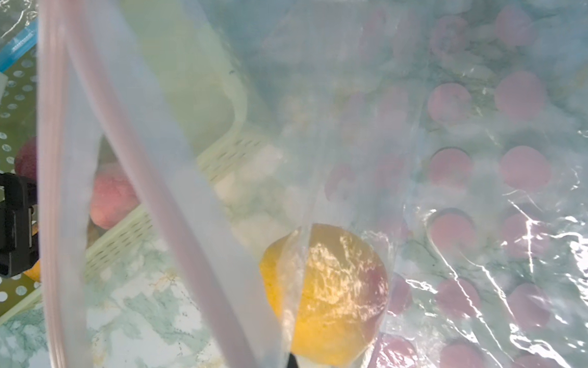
**is the point at <576, 278> behind the point at <119, 269> depth-wise
Write 1 for yes and 0 for no.**
0

**Judge whether the point at <520, 39> lies more than 32 cm away from the camera. Write 1 for yes and 0 for no.**
0

**What is the direct line distance between the point at <576, 278> and the point at <484, 104>?**
~11.1 cm

**What is the depth value of the point at <494, 221>?**
It's about 23.9 cm away.

